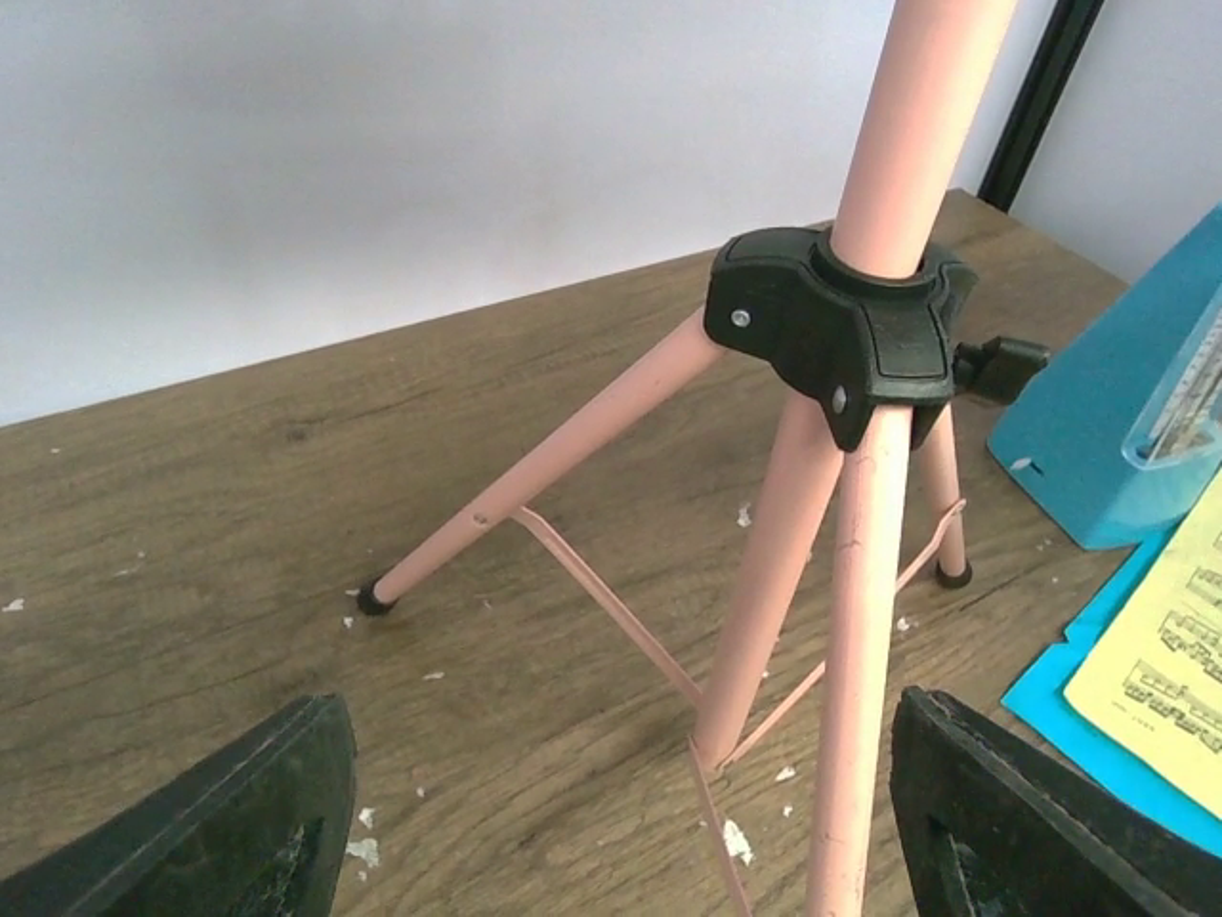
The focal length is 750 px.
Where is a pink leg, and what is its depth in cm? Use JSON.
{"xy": [804, 467], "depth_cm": 19.8}
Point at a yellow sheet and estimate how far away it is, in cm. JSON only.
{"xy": [1148, 686], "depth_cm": 39.7}
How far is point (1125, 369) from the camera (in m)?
0.424
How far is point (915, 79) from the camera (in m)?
0.126
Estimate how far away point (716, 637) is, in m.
0.412
